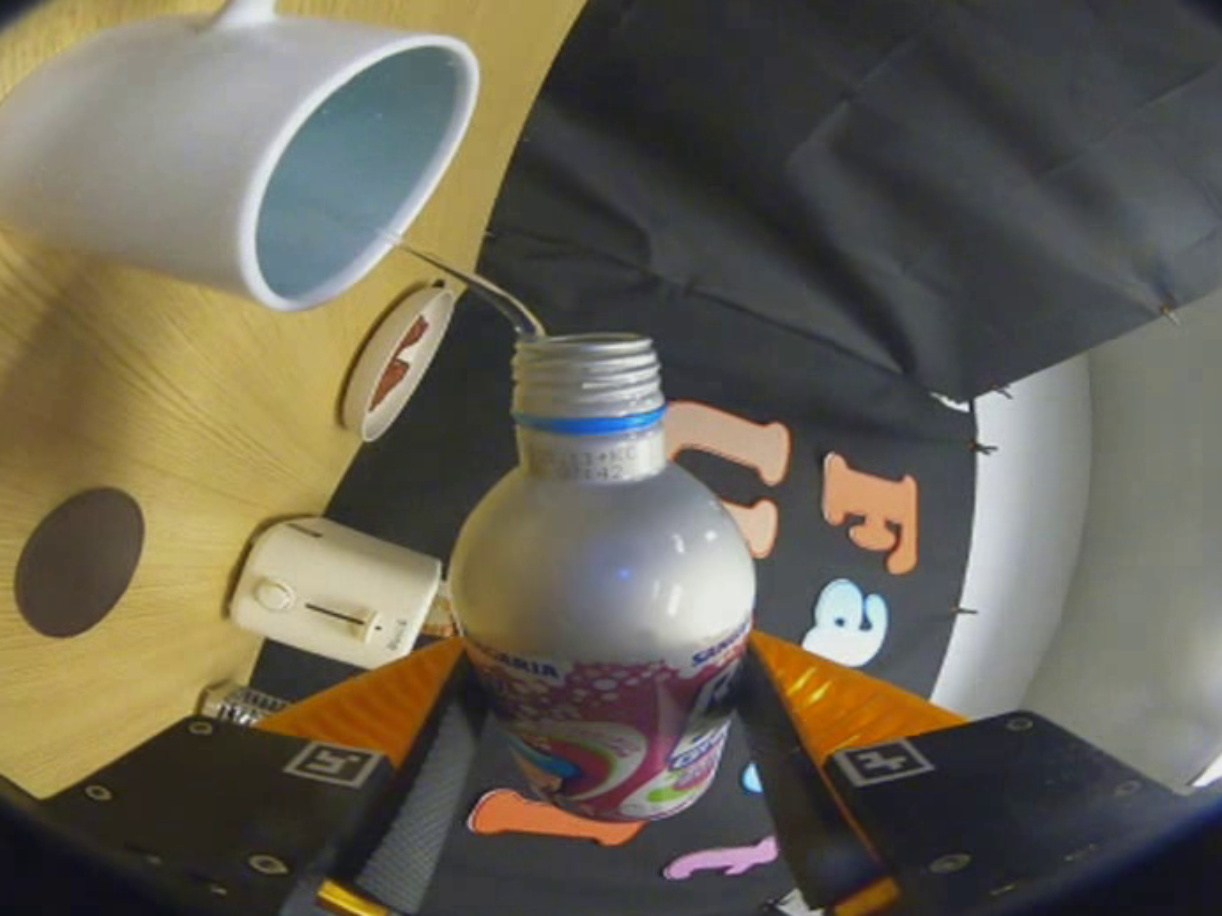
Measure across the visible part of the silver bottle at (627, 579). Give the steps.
Real size ~ 5.9 cm
Opposite edges: (457, 546), (752, 604)
Apparent size = sqrt((752 - 457)**2 + (604 - 546)**2) = 301 px
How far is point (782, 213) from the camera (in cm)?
79.9
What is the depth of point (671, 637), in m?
0.097
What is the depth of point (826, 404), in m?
1.065
